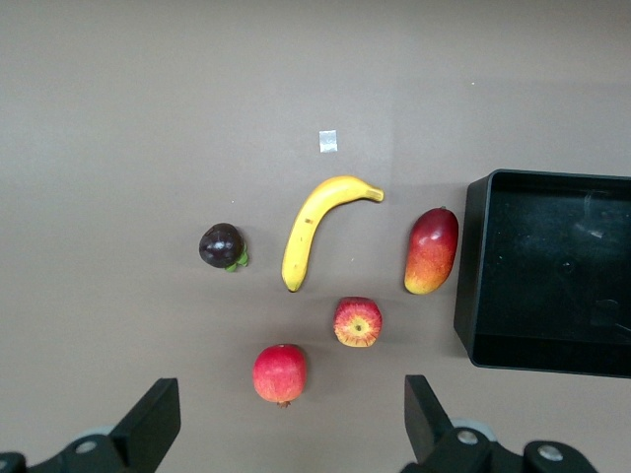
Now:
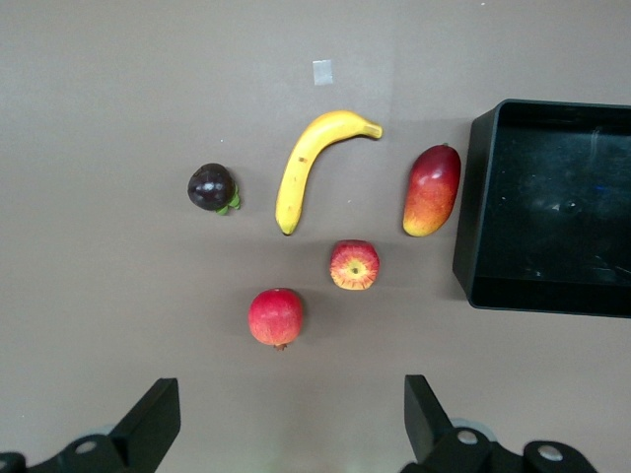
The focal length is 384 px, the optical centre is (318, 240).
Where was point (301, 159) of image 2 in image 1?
[307, 220]
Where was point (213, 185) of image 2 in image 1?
[223, 244]
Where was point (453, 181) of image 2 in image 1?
[451, 242]
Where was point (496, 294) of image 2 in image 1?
[497, 352]
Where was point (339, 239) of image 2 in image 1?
[343, 297]
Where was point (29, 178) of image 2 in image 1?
[48, 235]
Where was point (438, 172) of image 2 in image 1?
[436, 234]
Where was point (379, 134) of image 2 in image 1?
[380, 197]
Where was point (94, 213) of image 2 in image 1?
[107, 268]
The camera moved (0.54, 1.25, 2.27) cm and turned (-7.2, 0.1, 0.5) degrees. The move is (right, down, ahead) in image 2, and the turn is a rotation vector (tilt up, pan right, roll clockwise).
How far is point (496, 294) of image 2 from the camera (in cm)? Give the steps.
In image 1: (497, 352)
Lens distortion: small
Without the rotation = (497, 352) rotated by (7.2, -0.1, -0.5) degrees = (492, 300)
Parallax in y = 300 − 294 = 6 px, too small to triangulate
Estimated depth ≈ 49.2 cm
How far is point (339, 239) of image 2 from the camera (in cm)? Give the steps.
In image 1: (343, 297)
Lens distortion: small
Without the rotation = (343, 297) rotated by (7.2, -0.1, -0.5) degrees = (342, 248)
Parallax in y = 248 − 239 = 9 px, too small to triangulate
Estimated depth ≈ 55.0 cm
